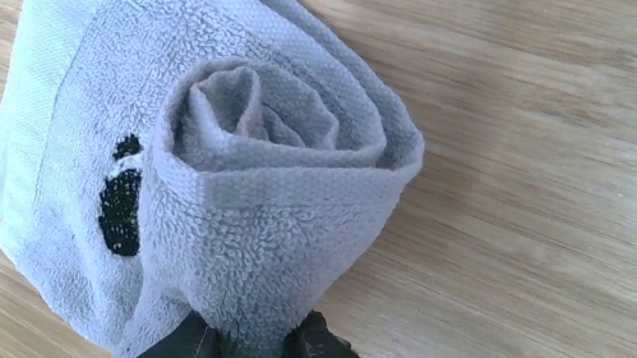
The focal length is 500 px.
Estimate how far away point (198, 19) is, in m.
0.134
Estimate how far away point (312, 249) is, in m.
0.111
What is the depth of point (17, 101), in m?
0.181
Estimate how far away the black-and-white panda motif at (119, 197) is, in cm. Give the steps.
Actual size ≈ 3.8 cm
Edge pixels: (117, 253), (122, 138)
Size in the image = √((122 - 117)² + (253 - 138)²) = 115 px
Distance = focal length × actual size / size in the image = 500 × 3.8 / 115 = 16.5 cm
